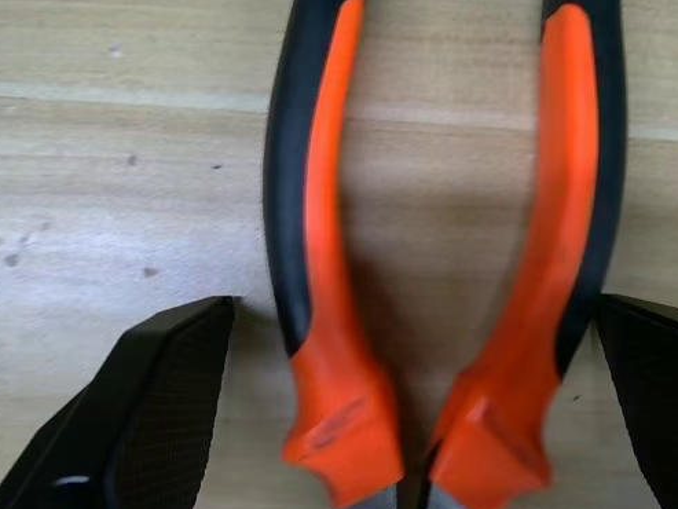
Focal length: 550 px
The orange-and-black pliers seen at (531, 284) is at a depth of 3.5in.
The distance from the point at (224, 339) to the orange-and-black pliers seen at (531, 284) is 2.0in.
The segment joining the point at (550, 233) and the point at (87, 134) has a length of 3.6in.
The distance between the lens and the point at (311, 209) is 3.4in.
In this image, the depth of the point at (224, 339) is roughly 3.5in.
